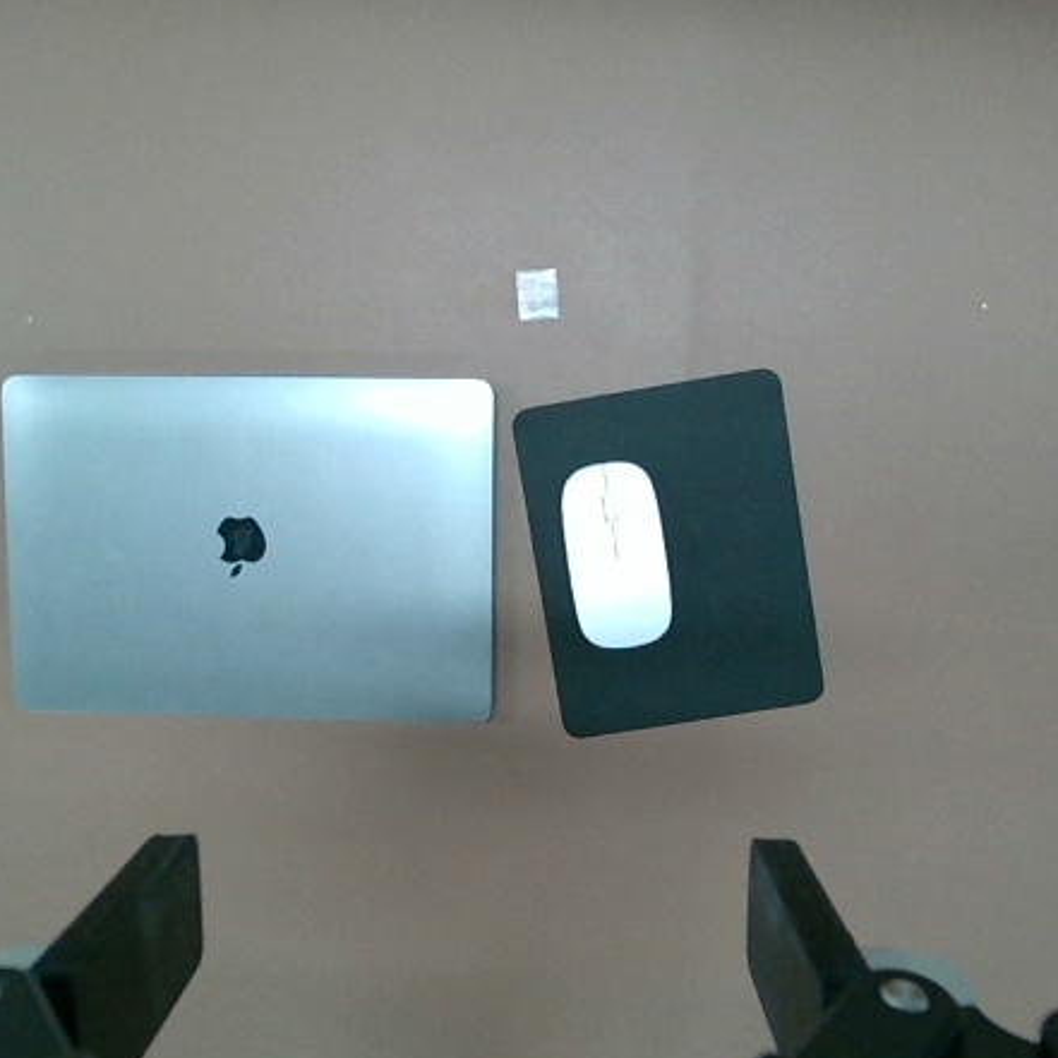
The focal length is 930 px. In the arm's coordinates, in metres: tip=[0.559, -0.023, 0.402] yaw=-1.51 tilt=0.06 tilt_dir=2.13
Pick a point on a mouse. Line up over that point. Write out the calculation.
Mouse: at (610, 512)
Going straight down, the gripper lands at: (554, 534)
Offset right in the picture ~ 0.034 m
Offset up in the picture ~ 0.014 m
Picture right, in the arm's axes = (cos(yaw), sin(yaw)) = (cos(-1.51), sin(-1.51)) = (0.061, -0.998)
Picture up, in the arm's axes = (-sin(yaw), cos(yaw)) = (0.998, 0.061)
Move = offset right * picture right + offset up * picture up = 0.034 * (0.061, -0.998) + 0.014 * (0.998, 0.061) = (0.016, -0.033) m
Goal = tip + move = (0.559, -0.023) + (0.016, -0.033) = (0.575, -0.056) m
Length of the move = sqrt(0.016**2 + (-0.033)**2) = 0.037 m
Lined up to begin with (within 0.02 m)? 0.037 >= 0.02, so no
